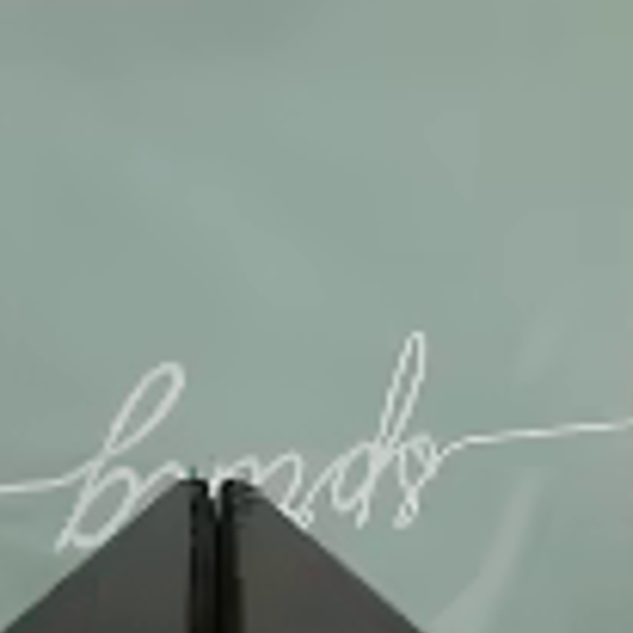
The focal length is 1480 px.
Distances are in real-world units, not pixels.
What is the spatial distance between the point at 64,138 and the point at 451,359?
0.110 meters

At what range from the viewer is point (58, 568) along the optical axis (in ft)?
0.974

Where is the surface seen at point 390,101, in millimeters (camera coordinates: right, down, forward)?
(17, -49, 338)

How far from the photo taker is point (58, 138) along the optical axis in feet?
0.962

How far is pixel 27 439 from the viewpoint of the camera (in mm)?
292

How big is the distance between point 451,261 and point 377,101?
0.042m

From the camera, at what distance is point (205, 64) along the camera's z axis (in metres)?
0.311

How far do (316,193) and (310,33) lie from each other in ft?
0.115

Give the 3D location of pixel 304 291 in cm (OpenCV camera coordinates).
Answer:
(-0.3, -0.5, 32.7)

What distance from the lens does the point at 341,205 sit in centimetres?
33.2

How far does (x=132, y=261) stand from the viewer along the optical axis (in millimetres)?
303

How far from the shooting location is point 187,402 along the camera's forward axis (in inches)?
12.26

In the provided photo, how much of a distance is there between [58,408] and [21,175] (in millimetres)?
47

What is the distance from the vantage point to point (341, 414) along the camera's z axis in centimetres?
33.3

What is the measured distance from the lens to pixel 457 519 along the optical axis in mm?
353

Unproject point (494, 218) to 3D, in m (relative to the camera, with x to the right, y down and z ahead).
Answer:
(0.042, -0.024, 0.355)

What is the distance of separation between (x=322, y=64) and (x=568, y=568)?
0.141 meters

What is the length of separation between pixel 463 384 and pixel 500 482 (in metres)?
0.027
